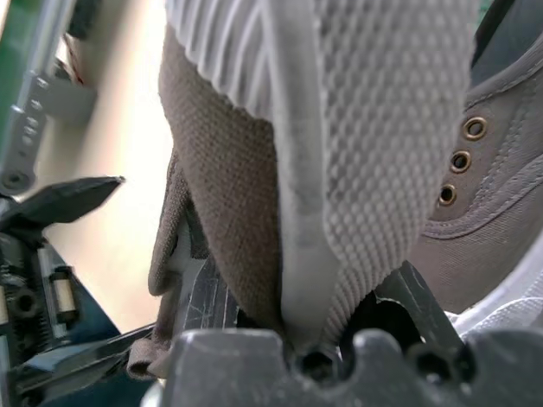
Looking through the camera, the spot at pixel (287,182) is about 5 cm away.
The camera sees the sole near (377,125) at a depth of 5 cm.
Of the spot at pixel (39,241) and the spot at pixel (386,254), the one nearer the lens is the spot at pixel (386,254).
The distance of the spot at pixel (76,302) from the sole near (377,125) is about 20 cm.
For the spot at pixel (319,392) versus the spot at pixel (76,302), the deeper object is the spot at pixel (76,302).
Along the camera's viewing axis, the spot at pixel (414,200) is 5 cm out.
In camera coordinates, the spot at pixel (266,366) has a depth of 5 cm.
